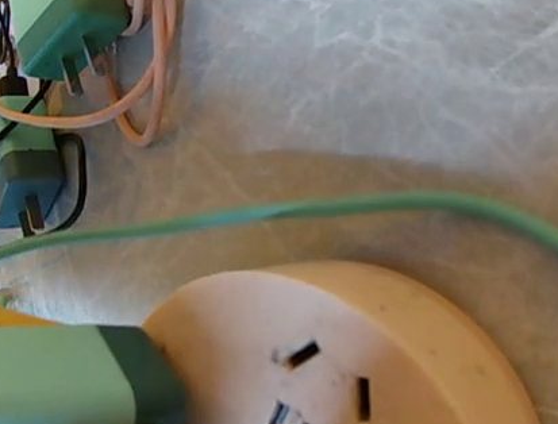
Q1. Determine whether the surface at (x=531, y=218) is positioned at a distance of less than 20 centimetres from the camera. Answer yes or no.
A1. Yes.

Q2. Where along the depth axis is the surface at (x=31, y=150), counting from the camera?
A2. I'd say 21.8 centimetres.

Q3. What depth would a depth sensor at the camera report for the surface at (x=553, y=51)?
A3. That's 9.4 centimetres.

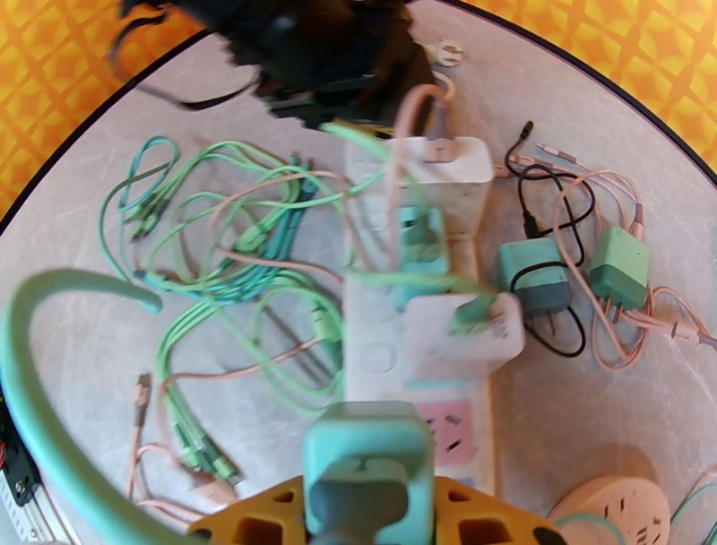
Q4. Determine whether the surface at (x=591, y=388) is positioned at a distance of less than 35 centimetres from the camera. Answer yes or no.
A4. Yes.

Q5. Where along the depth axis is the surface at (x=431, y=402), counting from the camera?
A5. I'd say 18.9 centimetres.

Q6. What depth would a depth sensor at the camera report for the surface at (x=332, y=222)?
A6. That's 26.6 centimetres.

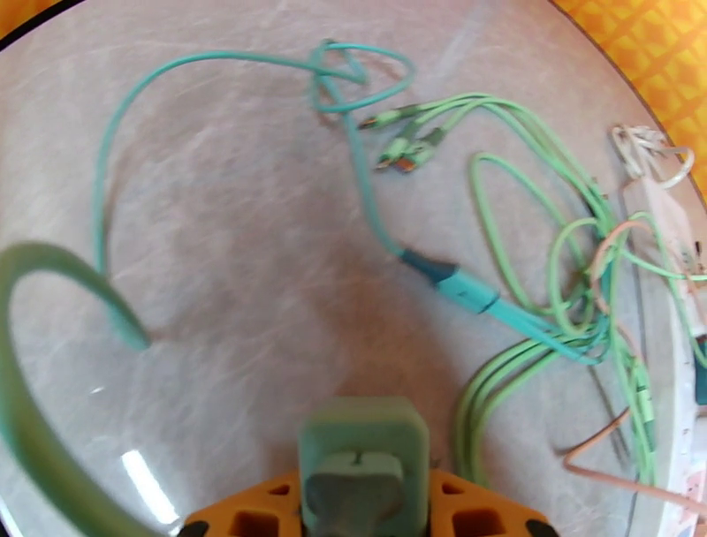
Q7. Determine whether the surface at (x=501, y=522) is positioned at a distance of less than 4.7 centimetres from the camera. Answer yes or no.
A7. No.

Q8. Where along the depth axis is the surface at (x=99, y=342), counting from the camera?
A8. I'd say 10.2 centimetres.

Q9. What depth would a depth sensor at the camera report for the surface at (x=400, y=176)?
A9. That's 15.8 centimetres.

